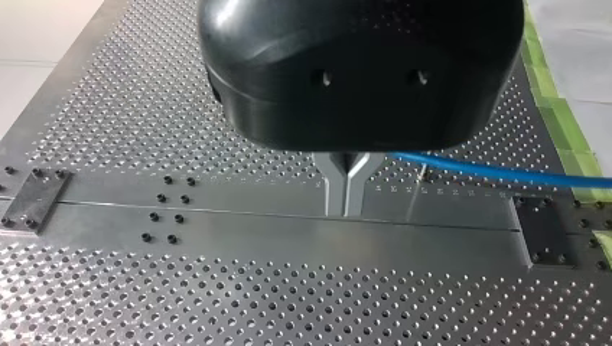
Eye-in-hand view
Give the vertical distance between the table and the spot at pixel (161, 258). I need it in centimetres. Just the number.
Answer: 0.0
